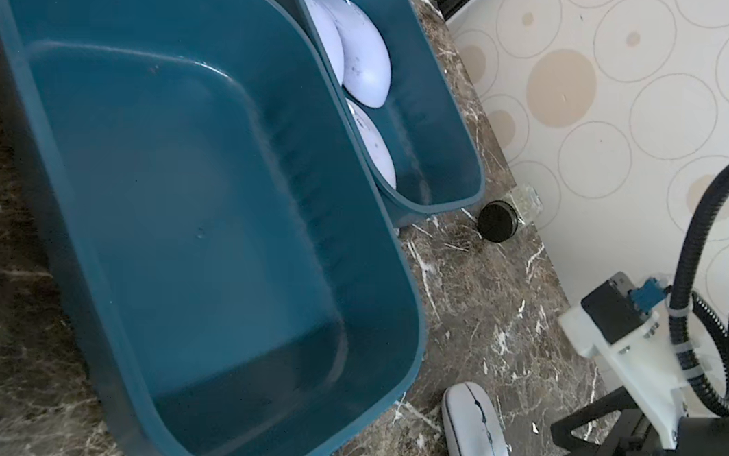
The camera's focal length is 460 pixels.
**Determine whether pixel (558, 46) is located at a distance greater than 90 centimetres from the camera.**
no

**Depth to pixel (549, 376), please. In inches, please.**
Maybe 19.2 inches.

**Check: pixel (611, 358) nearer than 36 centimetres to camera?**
yes

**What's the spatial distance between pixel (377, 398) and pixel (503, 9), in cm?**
Roughly 63.3 centimetres in a straight line.

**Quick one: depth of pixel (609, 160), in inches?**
It's about 23.9 inches away.

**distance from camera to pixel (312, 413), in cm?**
That's 25.3 centimetres.

